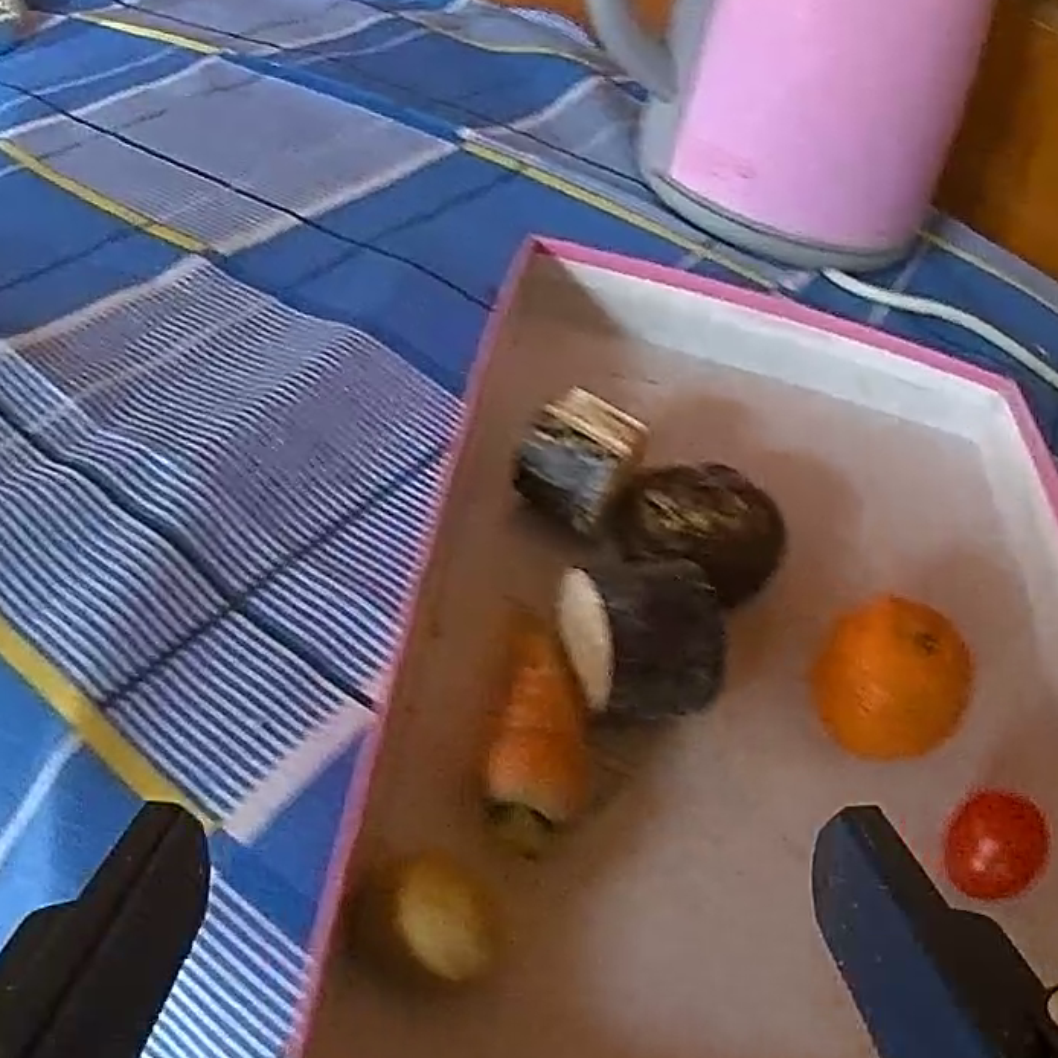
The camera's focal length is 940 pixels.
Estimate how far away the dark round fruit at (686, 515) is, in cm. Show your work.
Actual span ~ 4.2 cm
Opposite edges: (630, 488), (779, 561)
Apparent span = sqrt((779 - 630)**2 + (561 - 488)**2) = 166 px
Distance from the camera = focal length * actual span / apparent span = 940 * 4.2 / 166 = 23.8 cm
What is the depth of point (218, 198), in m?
0.354
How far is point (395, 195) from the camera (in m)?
0.374
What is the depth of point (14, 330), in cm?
27.1
